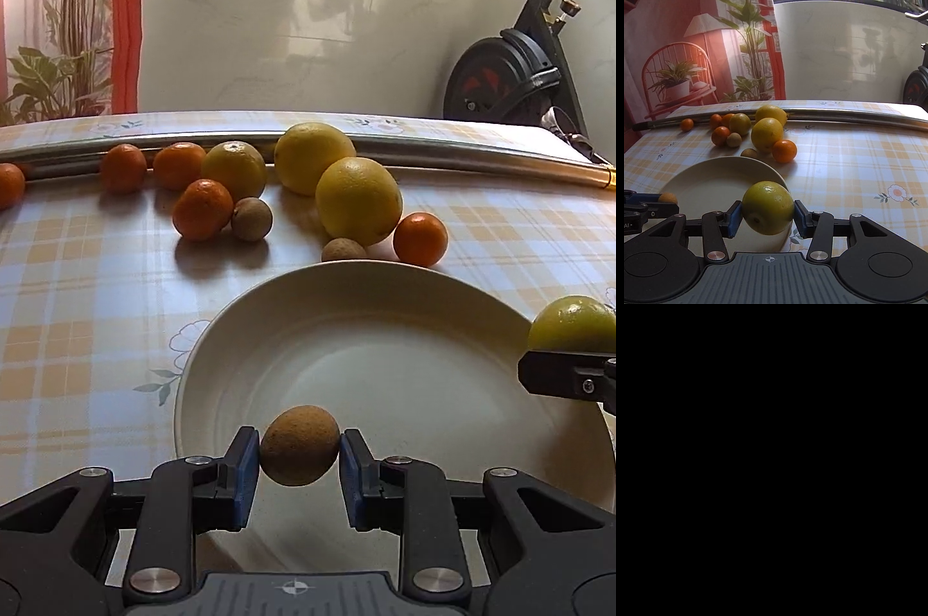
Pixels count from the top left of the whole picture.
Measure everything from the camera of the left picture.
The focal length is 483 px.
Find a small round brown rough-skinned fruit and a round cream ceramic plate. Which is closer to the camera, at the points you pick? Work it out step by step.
Small round brown rough-skinned fruit: pixel (300, 455), depth ≈ 14.2 cm
Round cream ceramic plate: pixel (370, 340), depth ≈ 24.9 cm
Comparison: 14.2 < 24.9
Closer to the camera: small round brown rough-skinned fruit
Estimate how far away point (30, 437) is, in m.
0.18
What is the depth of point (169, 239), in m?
0.30
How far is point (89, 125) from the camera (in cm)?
42.0
